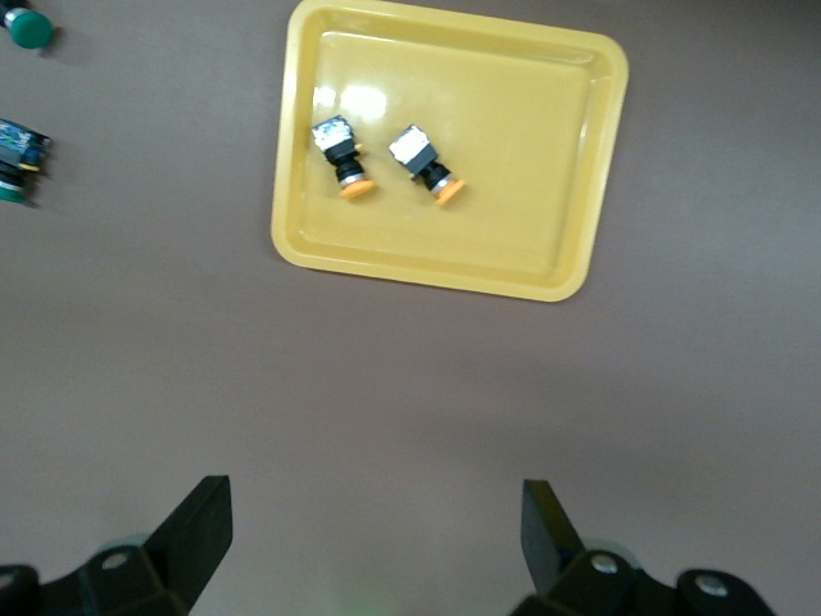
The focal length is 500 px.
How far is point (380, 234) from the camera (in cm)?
54.4
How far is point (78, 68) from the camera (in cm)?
50.8
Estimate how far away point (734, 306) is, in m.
0.55
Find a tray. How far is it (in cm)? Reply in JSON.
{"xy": [517, 102], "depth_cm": 51.4}
